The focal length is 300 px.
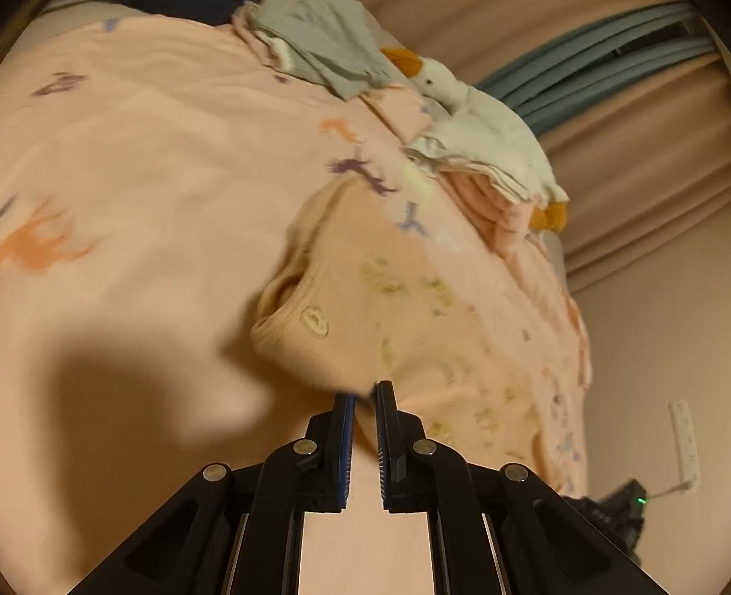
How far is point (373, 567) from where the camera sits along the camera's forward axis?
0.137 meters

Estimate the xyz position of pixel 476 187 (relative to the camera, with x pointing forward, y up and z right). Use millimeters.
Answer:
(537, 220, 220)

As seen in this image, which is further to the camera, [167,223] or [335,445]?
[167,223]

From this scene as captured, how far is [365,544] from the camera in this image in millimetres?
145

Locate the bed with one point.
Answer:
(128, 176)

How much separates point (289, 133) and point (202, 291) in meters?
0.217

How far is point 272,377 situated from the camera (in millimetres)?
164

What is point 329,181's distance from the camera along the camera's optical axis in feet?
0.971

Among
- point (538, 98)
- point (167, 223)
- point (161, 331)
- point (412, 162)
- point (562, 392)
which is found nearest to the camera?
point (161, 331)

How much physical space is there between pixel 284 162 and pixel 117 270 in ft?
0.610

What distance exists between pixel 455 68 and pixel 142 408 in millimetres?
1473

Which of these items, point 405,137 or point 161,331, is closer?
point 161,331

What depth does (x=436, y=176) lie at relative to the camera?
54.3 cm

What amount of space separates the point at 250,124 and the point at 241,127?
14mm

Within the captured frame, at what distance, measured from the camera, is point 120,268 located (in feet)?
0.398

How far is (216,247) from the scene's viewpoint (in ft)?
0.569

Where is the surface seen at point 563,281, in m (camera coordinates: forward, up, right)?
(1.087, 0.083, 0.855)

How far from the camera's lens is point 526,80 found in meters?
0.900
